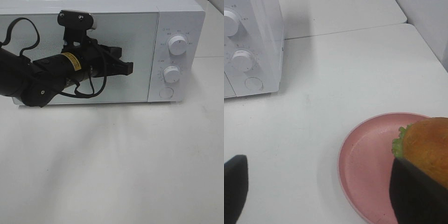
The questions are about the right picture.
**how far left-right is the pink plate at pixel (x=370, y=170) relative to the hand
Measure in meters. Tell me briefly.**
My estimate is 0.080 m right.

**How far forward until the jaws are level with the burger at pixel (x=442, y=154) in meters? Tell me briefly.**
Something like 0.132 m.

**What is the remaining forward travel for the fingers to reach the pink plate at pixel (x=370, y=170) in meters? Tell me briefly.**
0.219 m or so.

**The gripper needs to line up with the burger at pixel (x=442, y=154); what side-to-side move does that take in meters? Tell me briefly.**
Approximately 0.134 m right.

